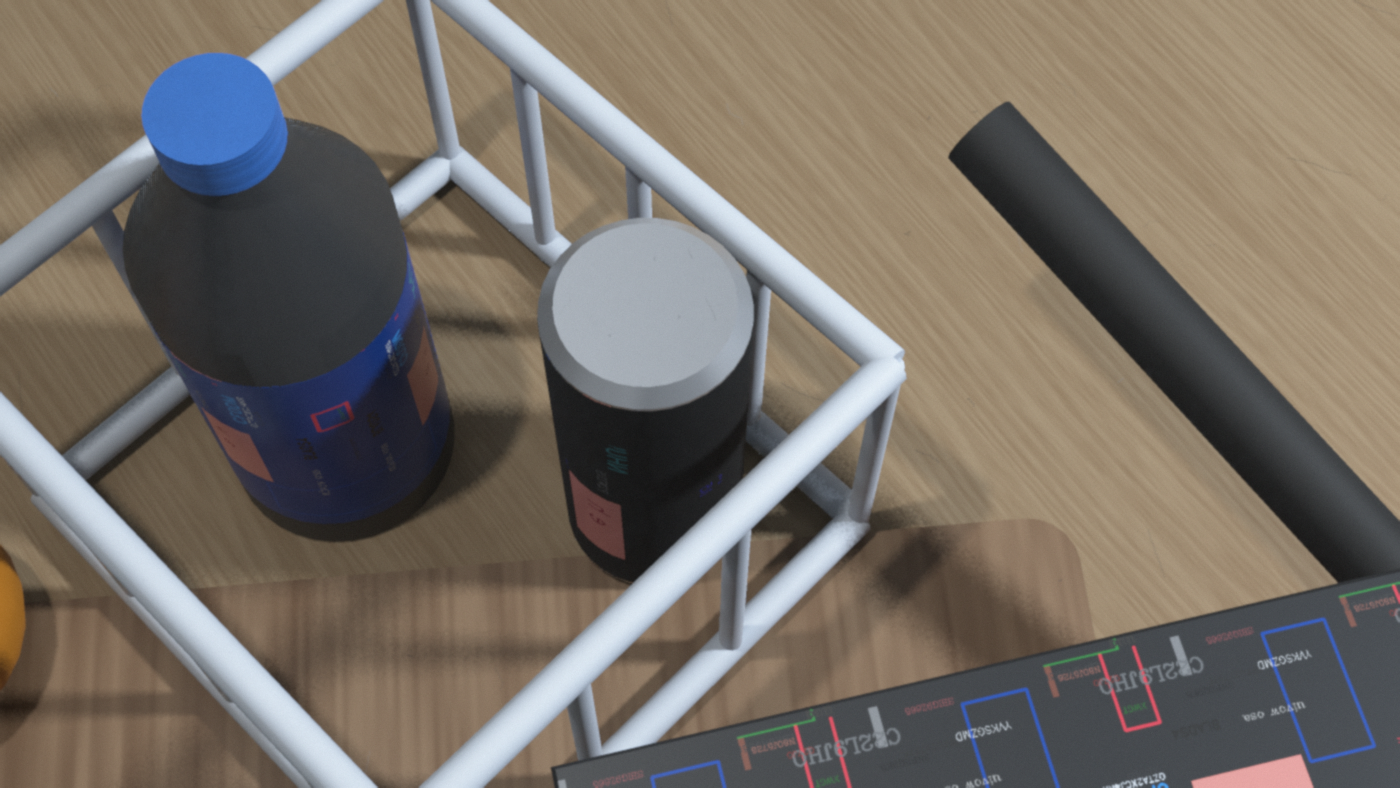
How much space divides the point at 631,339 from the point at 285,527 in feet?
0.562

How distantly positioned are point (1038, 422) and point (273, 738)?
270 mm

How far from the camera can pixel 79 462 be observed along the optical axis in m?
0.571

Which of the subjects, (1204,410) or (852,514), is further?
(852,514)

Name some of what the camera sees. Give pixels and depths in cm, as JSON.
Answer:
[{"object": "bottle", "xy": [287, 304], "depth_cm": 45.1}]

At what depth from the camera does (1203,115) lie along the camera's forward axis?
641mm

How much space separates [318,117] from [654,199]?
0.119 m

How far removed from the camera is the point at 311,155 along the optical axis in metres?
0.449

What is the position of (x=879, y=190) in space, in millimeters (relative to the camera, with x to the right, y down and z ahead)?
(60, -68, 628)

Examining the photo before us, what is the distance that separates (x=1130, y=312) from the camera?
1.585 feet

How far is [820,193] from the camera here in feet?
2.057

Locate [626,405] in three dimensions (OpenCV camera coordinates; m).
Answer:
(-0.018, 0.003, 0.448)

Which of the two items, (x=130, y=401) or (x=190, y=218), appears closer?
(x=190, y=218)

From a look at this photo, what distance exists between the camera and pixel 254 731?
536 mm

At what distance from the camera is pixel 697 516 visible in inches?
20.48

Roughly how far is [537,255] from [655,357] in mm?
168

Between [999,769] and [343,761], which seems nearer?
[999,769]

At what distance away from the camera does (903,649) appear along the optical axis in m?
0.558
